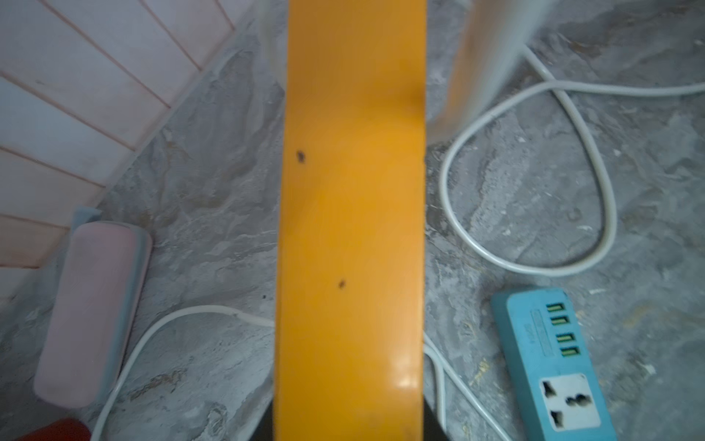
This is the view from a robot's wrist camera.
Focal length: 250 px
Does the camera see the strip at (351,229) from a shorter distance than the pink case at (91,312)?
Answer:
Yes
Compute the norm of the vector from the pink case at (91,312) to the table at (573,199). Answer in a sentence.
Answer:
The direct distance between the pink case at (91,312) and the table at (573,199) works out to 0.483 m.
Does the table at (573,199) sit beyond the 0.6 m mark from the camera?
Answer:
No
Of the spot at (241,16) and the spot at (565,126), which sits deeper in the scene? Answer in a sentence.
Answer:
Between the spot at (241,16) and the spot at (565,126), the greater distance from the camera belongs to the spot at (241,16).
